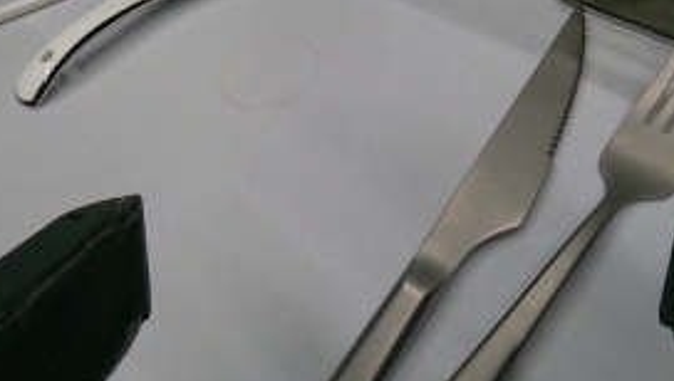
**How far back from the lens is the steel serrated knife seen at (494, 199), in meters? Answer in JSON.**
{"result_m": 0.156}

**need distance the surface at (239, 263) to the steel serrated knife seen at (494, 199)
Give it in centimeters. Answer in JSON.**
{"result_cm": 7.7}

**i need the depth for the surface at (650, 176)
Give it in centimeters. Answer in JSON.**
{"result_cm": 15.0}

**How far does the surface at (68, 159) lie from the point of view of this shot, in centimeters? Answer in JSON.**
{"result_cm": 19.6}

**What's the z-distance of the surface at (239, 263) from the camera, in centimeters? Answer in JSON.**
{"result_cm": 16.0}

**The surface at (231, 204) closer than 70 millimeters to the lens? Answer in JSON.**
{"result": false}

